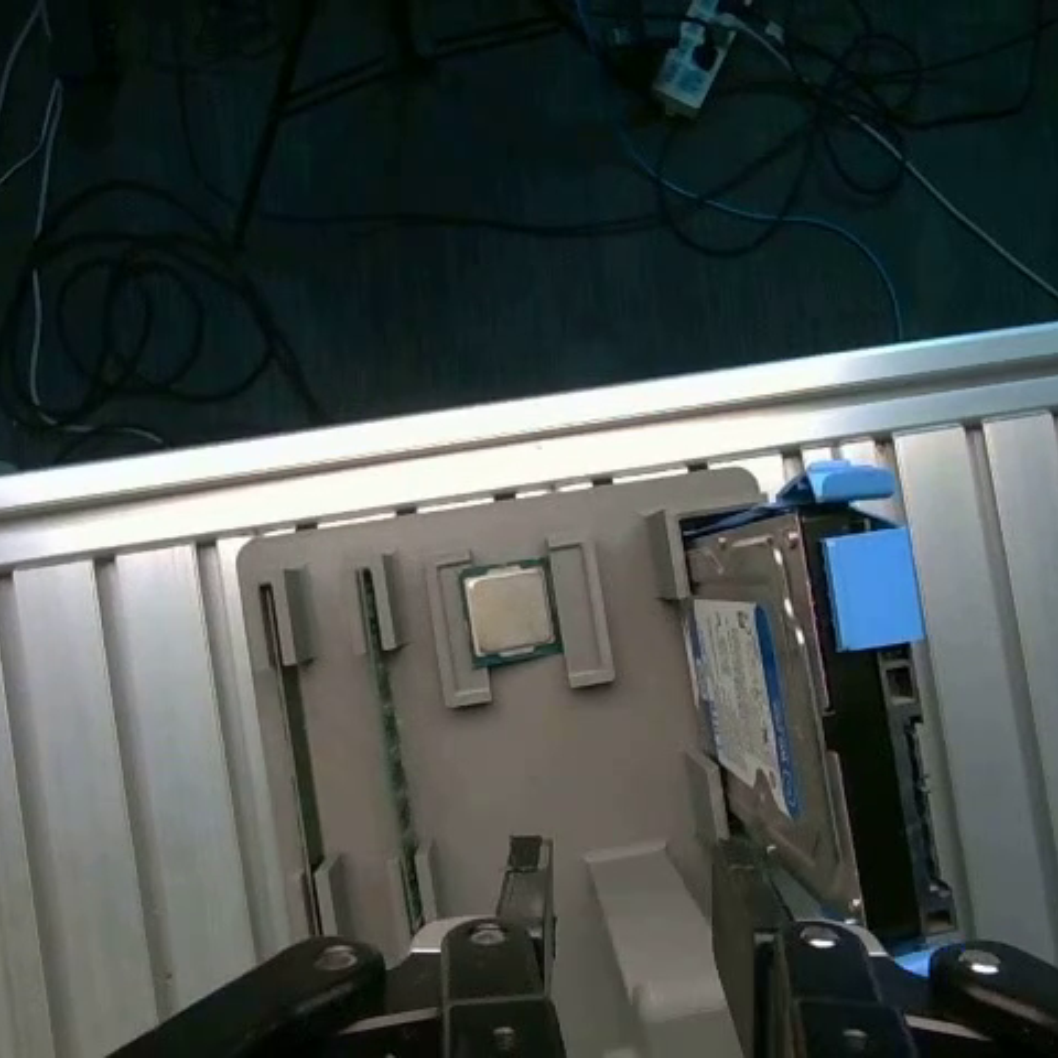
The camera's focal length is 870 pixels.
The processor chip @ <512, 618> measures 3.3cm across.
